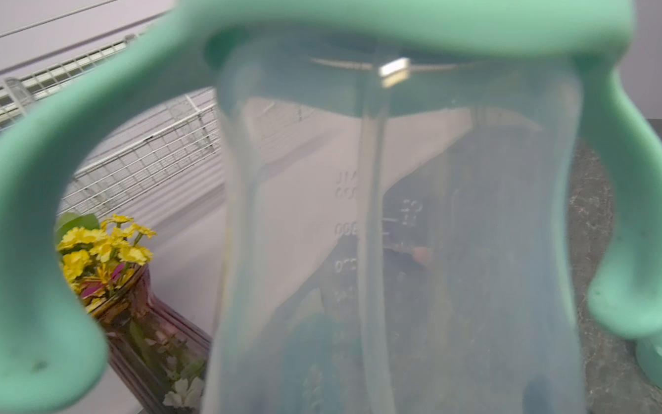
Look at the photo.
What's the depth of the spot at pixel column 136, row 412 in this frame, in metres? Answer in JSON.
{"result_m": 0.531}

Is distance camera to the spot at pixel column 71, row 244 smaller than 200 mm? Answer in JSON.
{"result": false}

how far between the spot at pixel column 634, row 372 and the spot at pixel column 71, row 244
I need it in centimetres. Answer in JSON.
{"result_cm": 51.3}

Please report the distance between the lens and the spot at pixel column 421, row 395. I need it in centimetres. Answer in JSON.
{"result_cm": 7.3}

